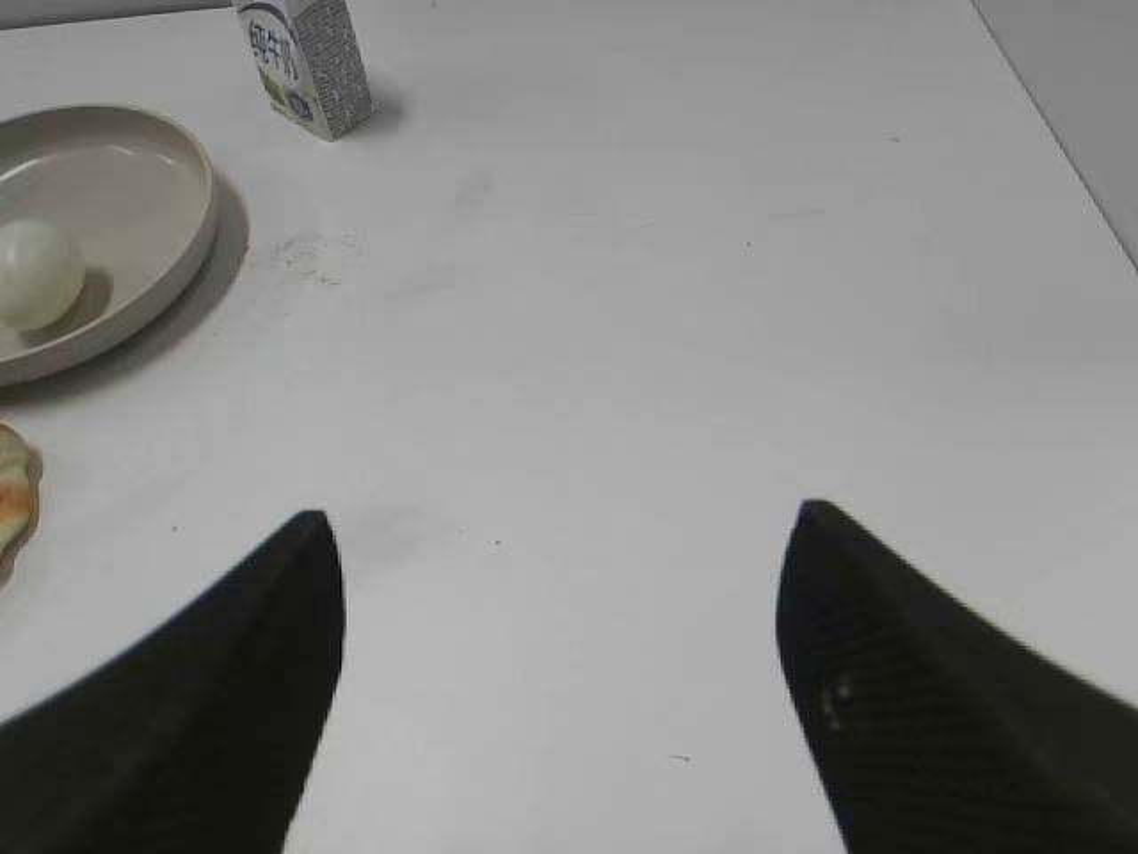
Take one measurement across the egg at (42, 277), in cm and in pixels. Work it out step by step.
Physical span ≈ 5.3 cm
Opposite edges: (42, 223), (42, 328)
Span in pixels = 328 − 223 = 105 px
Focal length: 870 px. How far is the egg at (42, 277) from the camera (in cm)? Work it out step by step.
Distance = focal length × physical span / span in pixels = 870 × 5.3 / 105 = 43.9 cm
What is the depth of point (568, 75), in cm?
58.0
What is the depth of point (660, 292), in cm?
45.7
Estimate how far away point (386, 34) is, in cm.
62.9
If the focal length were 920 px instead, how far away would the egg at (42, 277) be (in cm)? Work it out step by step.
Distance = focal length × physical span / span in pixels = 920 × 5.3 / 105 = 46.4 cm
